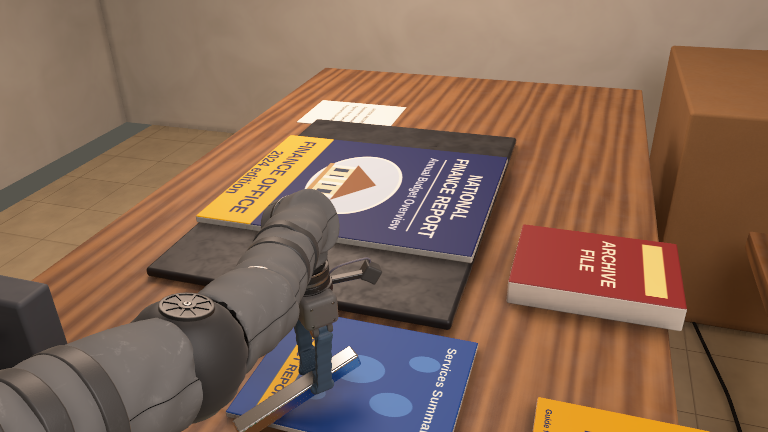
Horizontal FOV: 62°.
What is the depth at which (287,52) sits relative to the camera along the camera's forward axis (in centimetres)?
365.5

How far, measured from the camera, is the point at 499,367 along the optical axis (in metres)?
1.037

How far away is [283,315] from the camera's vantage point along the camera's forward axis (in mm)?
570

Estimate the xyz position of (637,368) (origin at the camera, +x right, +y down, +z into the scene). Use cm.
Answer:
(40.5, 24.4, 102.8)

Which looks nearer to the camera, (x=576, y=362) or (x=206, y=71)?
(x=576, y=362)

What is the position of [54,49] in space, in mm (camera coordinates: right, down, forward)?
(-1843, -931, 3596)

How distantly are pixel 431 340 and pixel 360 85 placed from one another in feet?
4.815

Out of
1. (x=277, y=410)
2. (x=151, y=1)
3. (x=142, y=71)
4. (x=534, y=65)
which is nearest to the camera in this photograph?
(x=277, y=410)

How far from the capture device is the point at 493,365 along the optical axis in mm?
1041

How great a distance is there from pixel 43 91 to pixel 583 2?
2.898 meters

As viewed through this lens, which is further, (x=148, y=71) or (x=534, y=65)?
(x=148, y=71)

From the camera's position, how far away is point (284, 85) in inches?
148.02

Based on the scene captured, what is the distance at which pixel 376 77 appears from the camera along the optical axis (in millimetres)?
2449

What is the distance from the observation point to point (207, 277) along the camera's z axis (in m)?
1.242

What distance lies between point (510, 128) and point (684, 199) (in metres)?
0.646

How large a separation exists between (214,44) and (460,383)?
3253mm

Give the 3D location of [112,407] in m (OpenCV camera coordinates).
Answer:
(-0.168, 0.118, 0.397)

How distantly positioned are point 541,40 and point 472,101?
1.229m

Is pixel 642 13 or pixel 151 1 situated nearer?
pixel 642 13

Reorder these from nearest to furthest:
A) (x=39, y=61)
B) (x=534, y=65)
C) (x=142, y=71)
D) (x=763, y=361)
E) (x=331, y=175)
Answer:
1. (x=331, y=175)
2. (x=763, y=361)
3. (x=534, y=65)
4. (x=39, y=61)
5. (x=142, y=71)

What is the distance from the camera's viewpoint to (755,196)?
202.3 cm

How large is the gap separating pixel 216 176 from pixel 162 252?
37.7cm

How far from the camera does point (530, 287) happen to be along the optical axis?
1153 millimetres
